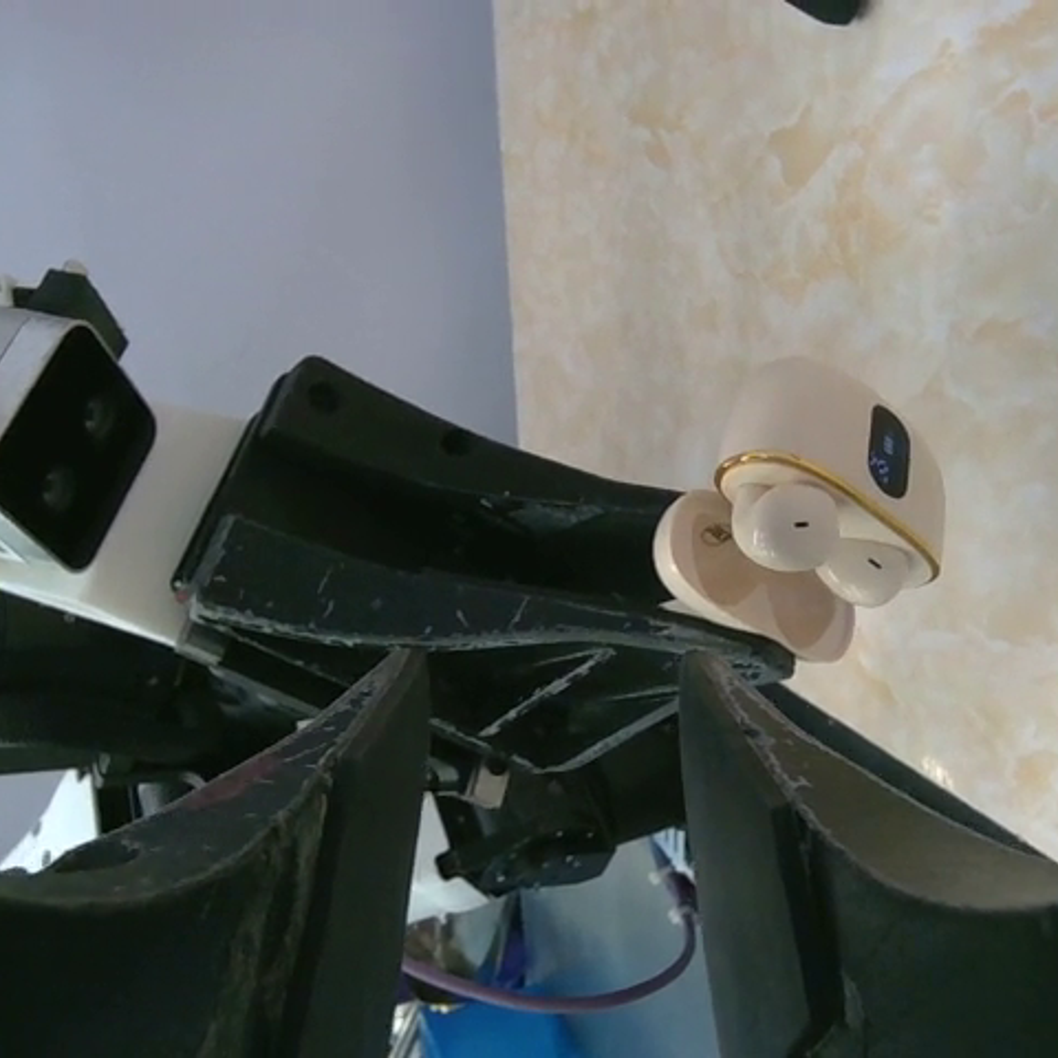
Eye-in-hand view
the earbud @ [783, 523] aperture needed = 19 mm
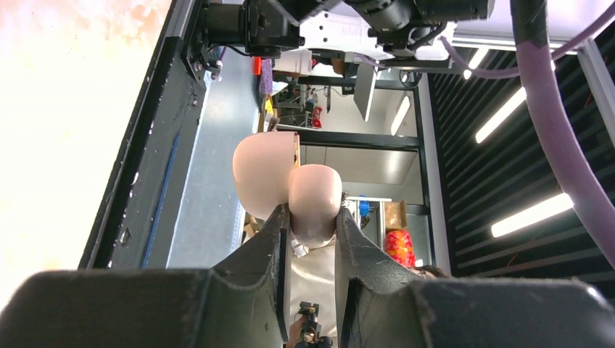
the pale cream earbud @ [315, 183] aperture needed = 20 mm
